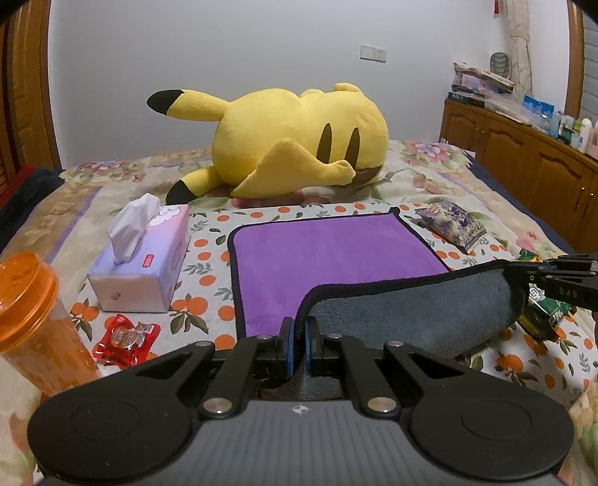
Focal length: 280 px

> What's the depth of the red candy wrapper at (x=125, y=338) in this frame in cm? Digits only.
22.7
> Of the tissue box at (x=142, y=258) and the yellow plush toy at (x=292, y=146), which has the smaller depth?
tissue box
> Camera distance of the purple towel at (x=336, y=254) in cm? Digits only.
38.1
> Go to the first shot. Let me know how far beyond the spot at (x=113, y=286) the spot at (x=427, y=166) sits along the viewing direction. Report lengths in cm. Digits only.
58.5
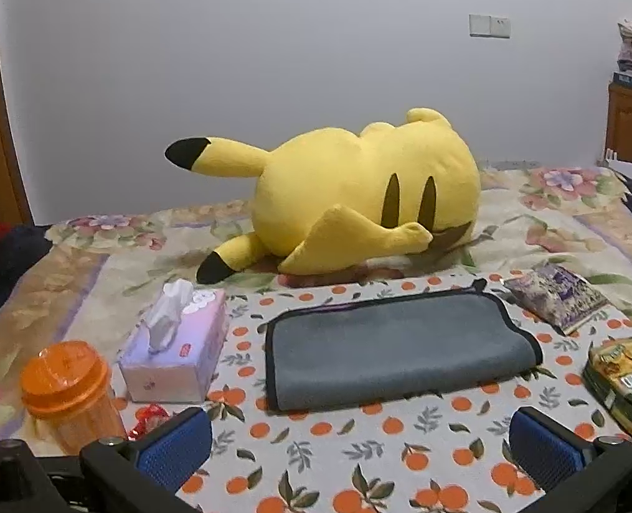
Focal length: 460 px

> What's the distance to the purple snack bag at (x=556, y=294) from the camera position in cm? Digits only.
56.5
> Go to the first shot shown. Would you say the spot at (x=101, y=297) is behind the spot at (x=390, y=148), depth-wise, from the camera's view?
no
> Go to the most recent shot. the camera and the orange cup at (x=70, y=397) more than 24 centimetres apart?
yes
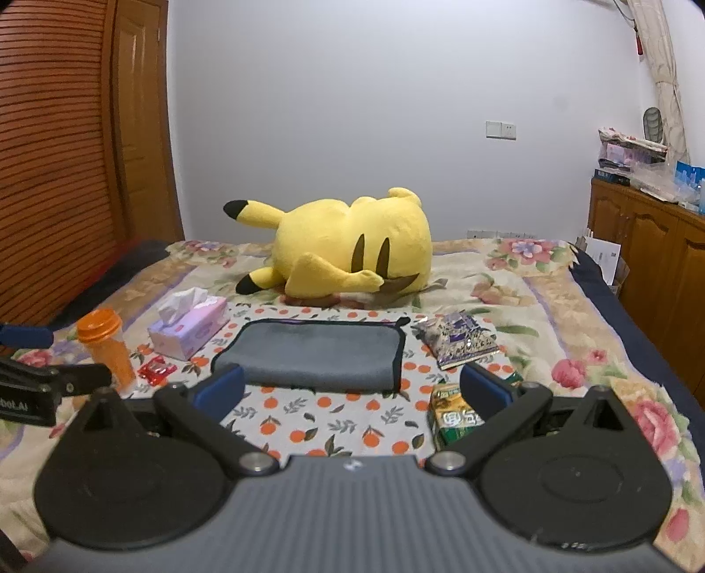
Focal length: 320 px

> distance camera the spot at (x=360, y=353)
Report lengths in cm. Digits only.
53.2
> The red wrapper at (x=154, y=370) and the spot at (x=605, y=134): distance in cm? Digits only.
218.6
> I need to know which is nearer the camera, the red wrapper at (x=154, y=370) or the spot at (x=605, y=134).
red wrapper at (x=154, y=370)
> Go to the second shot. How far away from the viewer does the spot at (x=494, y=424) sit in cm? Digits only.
41.1
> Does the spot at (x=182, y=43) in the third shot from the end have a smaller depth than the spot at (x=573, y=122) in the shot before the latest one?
yes
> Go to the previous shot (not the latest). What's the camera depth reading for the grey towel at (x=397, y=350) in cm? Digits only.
51.7
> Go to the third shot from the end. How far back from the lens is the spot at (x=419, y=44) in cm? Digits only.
128.6
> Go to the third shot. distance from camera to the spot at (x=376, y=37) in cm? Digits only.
137.4
